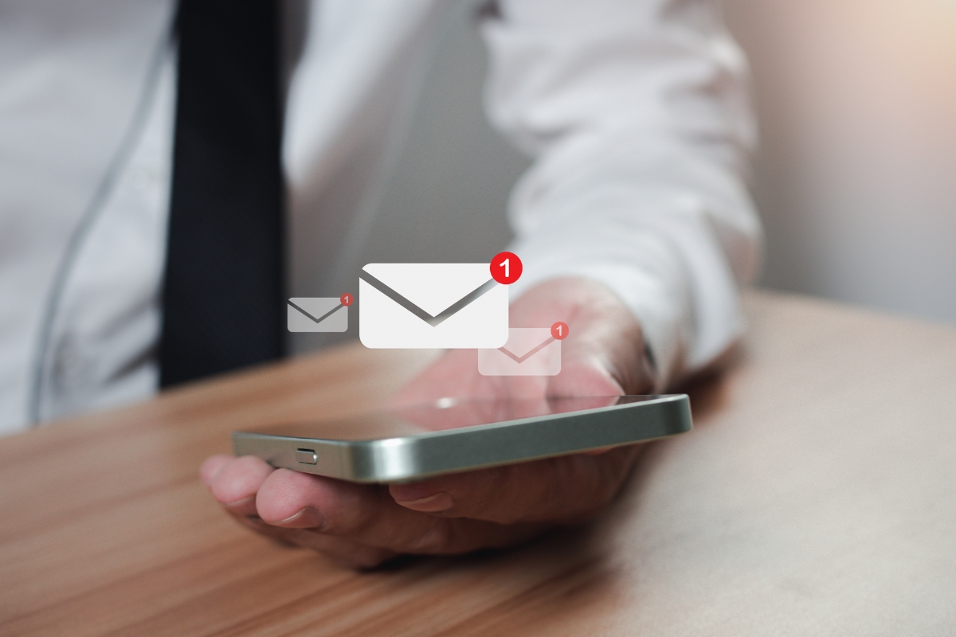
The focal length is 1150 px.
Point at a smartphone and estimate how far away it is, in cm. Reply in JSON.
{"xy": [462, 436], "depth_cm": 31.6}
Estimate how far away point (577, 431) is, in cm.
33.1
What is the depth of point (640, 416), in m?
0.340
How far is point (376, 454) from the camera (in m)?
0.314
